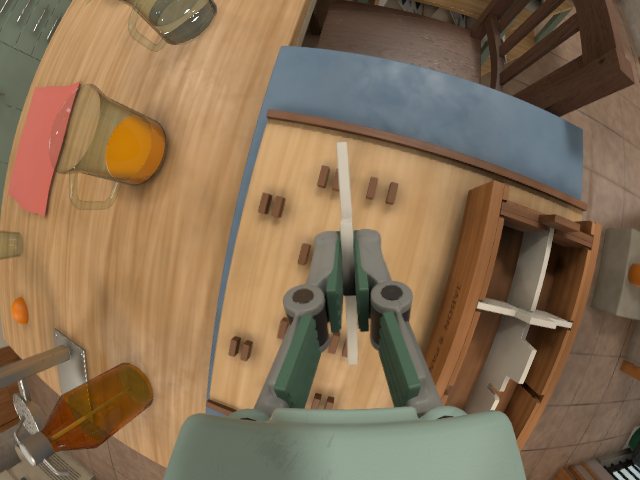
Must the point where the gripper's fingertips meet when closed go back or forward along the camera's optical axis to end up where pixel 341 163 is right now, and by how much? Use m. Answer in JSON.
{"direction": "forward", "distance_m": 0.022}

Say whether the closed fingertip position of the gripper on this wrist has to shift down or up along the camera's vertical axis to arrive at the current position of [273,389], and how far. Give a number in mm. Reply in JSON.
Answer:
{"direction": "down", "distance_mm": 29}

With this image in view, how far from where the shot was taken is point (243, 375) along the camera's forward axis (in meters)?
0.33

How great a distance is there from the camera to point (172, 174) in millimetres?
389

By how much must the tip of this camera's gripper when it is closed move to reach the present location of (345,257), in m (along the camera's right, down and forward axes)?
(-0.002, -0.005, -0.002)

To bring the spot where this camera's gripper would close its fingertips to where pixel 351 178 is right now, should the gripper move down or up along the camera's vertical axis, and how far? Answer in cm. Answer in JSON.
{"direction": "up", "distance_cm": 7.9}

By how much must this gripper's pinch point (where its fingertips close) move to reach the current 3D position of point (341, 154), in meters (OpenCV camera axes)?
(-0.001, -0.060, 0.022)

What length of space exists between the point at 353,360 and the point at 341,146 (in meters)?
0.12

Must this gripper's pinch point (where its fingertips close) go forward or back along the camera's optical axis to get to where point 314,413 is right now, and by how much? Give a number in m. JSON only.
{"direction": "back", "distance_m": 0.079}

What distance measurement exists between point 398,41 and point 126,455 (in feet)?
8.63

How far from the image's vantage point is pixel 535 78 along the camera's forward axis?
3.258 feet

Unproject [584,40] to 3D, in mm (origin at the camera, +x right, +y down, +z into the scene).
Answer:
(378, -285, 223)

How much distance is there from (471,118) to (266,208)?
0.871 ft

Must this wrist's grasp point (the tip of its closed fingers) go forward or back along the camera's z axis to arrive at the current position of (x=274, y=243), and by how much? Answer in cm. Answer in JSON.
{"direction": "forward", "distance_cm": 18.4}

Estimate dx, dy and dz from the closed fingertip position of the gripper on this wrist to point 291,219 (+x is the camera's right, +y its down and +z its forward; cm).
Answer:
(-4.4, -3.5, 18.1)

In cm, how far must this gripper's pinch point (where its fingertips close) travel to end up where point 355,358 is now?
6.0

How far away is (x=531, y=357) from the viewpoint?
200 mm

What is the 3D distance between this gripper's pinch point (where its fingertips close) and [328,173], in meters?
0.19

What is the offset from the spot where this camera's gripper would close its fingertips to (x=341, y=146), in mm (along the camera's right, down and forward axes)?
(-1, -65, 21)

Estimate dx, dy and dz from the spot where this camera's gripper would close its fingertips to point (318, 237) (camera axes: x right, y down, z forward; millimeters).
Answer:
(-14, -14, 1)
